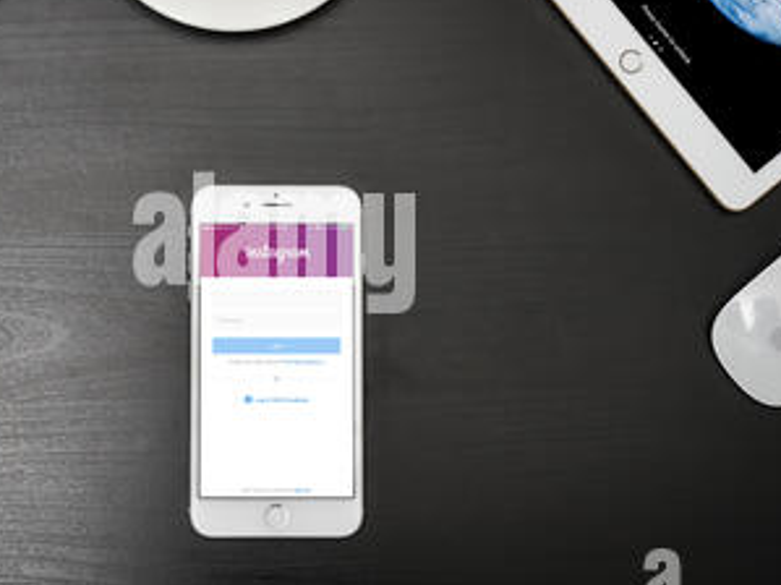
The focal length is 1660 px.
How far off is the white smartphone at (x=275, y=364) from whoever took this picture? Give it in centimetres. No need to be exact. 74 cm.
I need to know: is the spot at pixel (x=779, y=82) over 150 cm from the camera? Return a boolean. False
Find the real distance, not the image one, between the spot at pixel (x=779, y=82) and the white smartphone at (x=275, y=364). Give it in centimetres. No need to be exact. 25 cm.
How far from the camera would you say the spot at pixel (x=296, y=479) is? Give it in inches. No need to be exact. 29 in.
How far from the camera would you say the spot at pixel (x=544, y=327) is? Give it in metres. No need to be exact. 0.74 m.
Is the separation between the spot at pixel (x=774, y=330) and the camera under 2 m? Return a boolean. True
